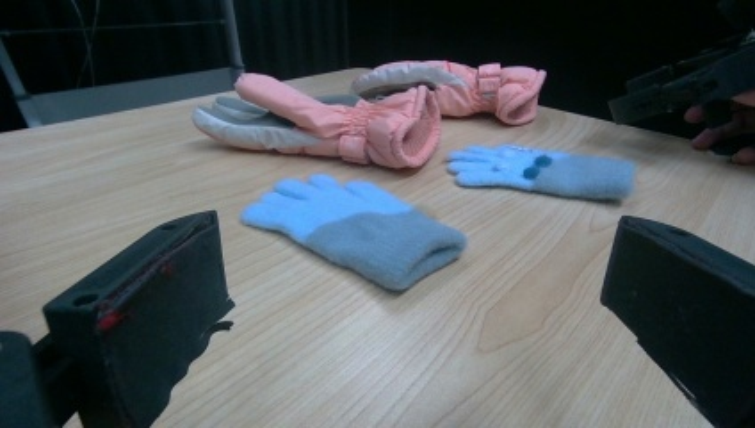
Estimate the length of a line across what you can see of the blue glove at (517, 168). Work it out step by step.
Actual size: about 12.8 cm
Edges: (450, 161), (632, 181)
Size in pixels = sqrt((632 - 450)^2 + (181 - 161)^2) = 183 px
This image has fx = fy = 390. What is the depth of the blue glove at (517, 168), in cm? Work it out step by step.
Distance = focal length * actual size / size in pixels = 390 * 12.8 / 183 = 27.3 cm
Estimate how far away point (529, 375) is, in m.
0.152
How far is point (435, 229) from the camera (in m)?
0.216
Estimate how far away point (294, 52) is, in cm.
151.3
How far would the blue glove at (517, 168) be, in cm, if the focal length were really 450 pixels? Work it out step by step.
Distance = focal length * actual size / size in pixels = 450 * 12.8 / 183 = 31.5 cm
